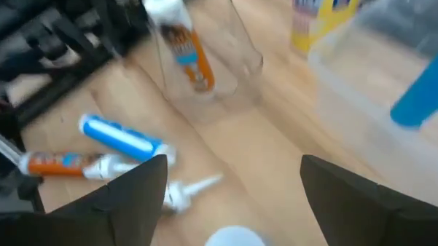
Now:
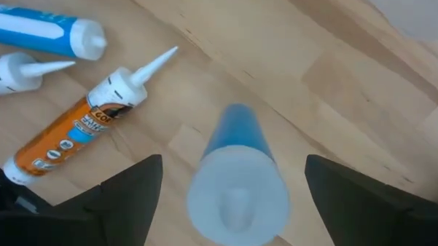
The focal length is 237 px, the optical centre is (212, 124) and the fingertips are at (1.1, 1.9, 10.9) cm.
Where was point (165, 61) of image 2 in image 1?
[211, 183]
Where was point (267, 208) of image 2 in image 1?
out of view
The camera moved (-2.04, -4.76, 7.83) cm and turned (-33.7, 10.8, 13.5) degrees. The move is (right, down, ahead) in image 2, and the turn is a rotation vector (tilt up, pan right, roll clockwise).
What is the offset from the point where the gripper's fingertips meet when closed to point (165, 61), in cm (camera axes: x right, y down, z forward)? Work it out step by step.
Same point in image 1: (211, 183)
Lens distortion: small
Corrected for the turn = (211, 183) rotated by (33.7, -10.8, -13.5) degrees = (161, 44)
Disparity in y = 44 - 61 = -17 px
Pixels from centre = 44 - 124 = -80 px
Depth = (focal length * move down - pixels from centre * move ahead) / disparity = (237 * (-4.76) - (-80) * 7.83) / (-17) = (-1128.12 - (-626.4)) / (-17) = -501.72 / (-17) = 29.5 cm
Right of the camera = (x - centre x) * depth / focal length = (165 - 212) * 29.5 / 237 = -5.9 cm
Down from the camera = (y - centre y) * depth / focal length = (61 - 124) * 29.5 / 237 = -7.8 cm
From the fingertips = (right, down, depth) - fingertips = (-5.9, -7.8, 29.5) - (1.1, 1.9, 10.9) = (-7.0, -9.7, 18.6) cm
Between the fingers? no
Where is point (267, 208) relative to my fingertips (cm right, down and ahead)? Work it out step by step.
Same point in image 1: out of view, so can't triangulate
Depth: about 10.2 cm
Right of the camera = (x - centre x) * depth / focal length = (267 - 212) * 10.2 / 237 = 2.4 cm
Down from the camera = (y - centre y) * depth / focal length = (208 - 124) * 10.2 / 237 = 3.6 cm
From the fingertips = (right, down, depth) - fingertips = (2.4, 3.6, 10.2) - (1.1, 1.9, 10.9) = (1.3, 1.7, -0.7) cm
Between the fingers? maybe
